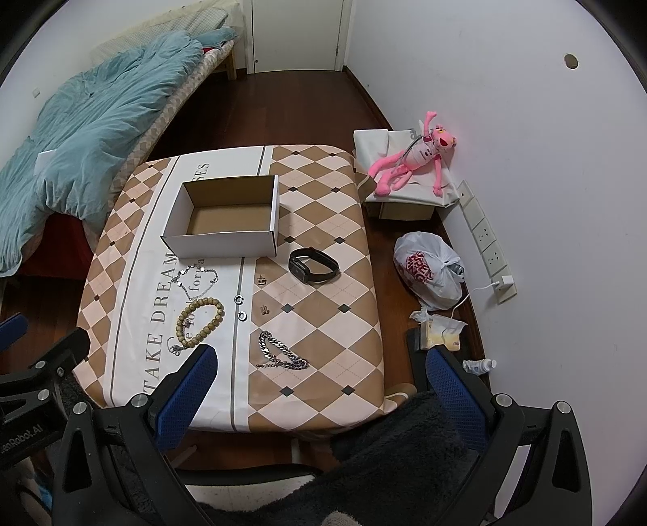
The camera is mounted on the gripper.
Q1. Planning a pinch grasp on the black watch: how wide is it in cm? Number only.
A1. 7.7

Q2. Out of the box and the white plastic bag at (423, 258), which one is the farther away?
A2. white plastic bag

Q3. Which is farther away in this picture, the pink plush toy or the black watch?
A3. pink plush toy

